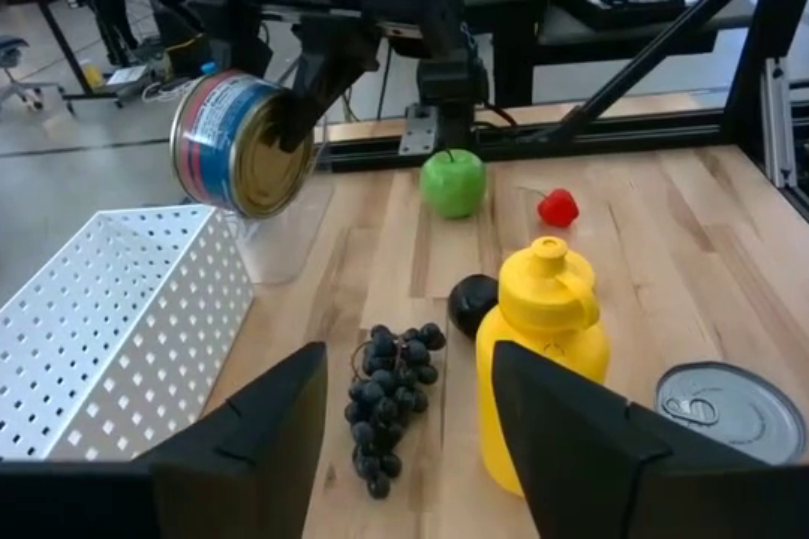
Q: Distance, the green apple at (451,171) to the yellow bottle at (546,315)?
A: 359 mm
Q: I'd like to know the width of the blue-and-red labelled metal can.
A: 86 mm
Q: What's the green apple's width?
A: 76 mm
